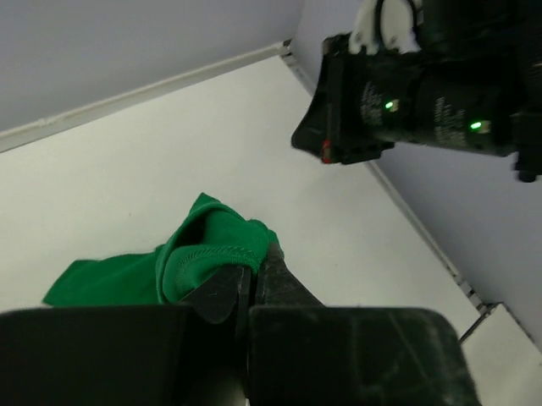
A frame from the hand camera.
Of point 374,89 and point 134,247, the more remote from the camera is point 134,247.
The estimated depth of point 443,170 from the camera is 629 millimetres.
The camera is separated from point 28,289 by 467 millimetres.
